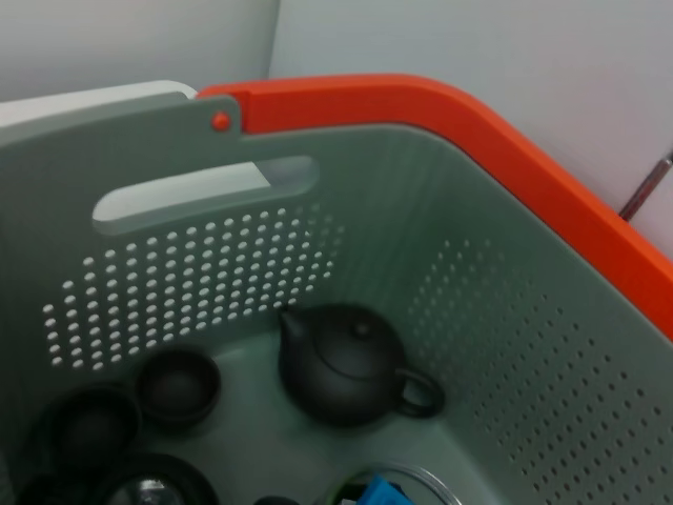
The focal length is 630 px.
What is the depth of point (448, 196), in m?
0.35
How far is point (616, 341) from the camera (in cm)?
29.4
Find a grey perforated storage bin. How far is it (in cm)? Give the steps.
Position in the image: (426, 216)
Opposite edges: (336, 78), (336, 476)
Size in the image = 476 - 78 = 398 px
True size ≈ 22.8 cm
Distance from the camera = focal length × true size / size in the image = 630 × 22.8 / 398 = 36.1 cm
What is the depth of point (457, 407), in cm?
40.2
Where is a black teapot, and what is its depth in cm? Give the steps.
Position in the image: (344, 368)
Opposite edges: (352, 305), (366, 422)
Size in the image = √((366 - 352)² + (422 - 305)²) = 118 px
True size ≈ 7.2 cm
Distance from the camera = focal length × true size / size in the image = 630 × 7.2 / 118 = 38.4 cm
